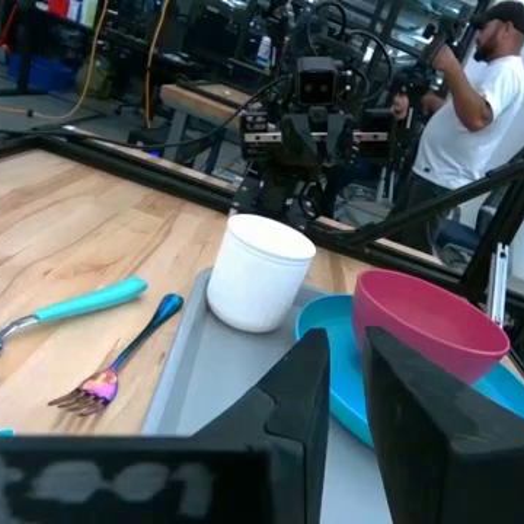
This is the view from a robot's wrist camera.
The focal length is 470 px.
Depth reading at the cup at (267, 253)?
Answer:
41.2 cm.
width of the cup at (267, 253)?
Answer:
8.1 cm.
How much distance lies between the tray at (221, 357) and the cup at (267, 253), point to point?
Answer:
9.7 cm.
